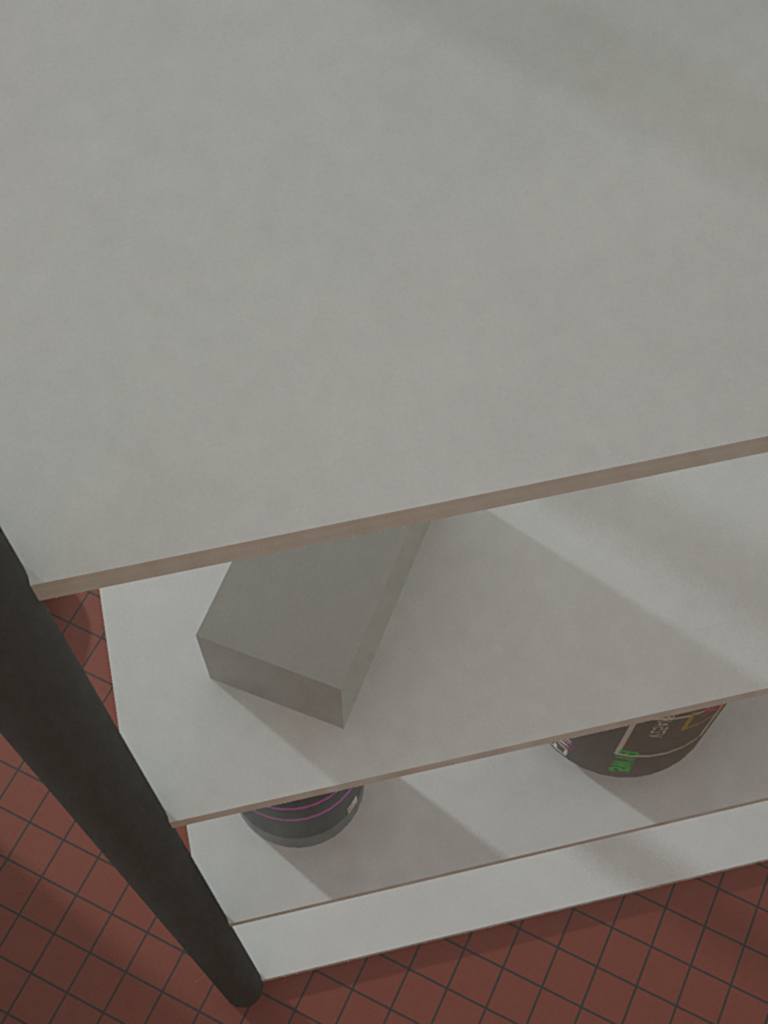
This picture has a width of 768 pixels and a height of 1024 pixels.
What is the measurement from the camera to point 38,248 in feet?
0.749

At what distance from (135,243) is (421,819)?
306mm

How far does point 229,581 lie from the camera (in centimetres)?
32.8

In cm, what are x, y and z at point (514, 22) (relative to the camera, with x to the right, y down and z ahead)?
(2.6, -9.7, 25.5)

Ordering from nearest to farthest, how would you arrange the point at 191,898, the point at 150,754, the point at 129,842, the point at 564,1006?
the point at 129,842, the point at 150,754, the point at 191,898, the point at 564,1006

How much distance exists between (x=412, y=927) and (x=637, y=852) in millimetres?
116

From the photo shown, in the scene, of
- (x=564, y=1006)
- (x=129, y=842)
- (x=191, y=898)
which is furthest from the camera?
(x=564, y=1006)

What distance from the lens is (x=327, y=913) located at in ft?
2.003

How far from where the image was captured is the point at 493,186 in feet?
0.773

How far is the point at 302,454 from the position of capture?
20.9cm

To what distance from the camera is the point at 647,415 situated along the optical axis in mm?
213

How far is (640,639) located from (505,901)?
300mm

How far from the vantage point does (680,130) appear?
0.242 m

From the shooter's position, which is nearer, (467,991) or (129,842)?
(129,842)

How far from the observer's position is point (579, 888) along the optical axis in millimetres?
616

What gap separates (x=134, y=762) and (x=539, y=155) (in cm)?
15.5

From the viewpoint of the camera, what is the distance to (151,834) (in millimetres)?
312

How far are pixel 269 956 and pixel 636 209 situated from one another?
0.464m

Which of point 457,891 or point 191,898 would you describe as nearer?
point 191,898

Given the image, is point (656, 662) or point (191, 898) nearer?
point (656, 662)

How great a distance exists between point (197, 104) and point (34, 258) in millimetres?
45

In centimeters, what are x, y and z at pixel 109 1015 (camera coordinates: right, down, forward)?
(-12.7, 23.4, 59.5)

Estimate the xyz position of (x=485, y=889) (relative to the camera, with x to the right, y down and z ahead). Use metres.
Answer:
(0.049, 0.181, 0.616)
